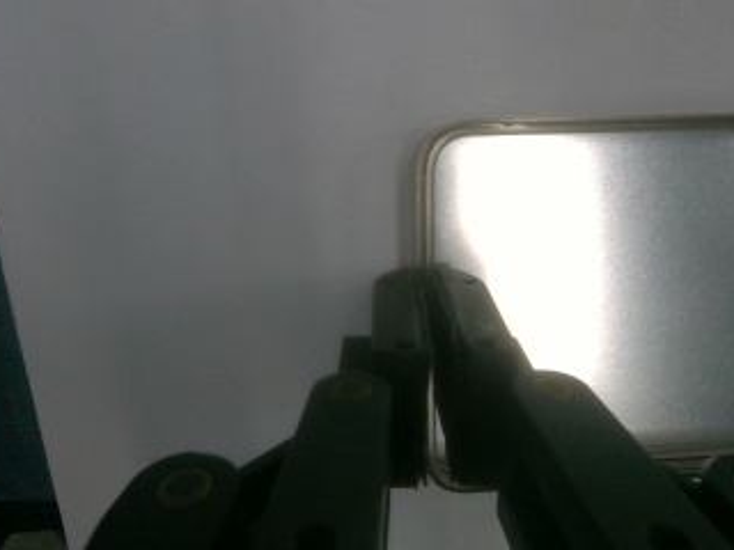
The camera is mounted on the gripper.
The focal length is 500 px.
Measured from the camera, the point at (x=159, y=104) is 4 inches away.
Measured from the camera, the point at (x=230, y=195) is 4 inches away.
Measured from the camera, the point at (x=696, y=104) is 4 inches away.
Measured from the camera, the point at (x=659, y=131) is 4 inches away.
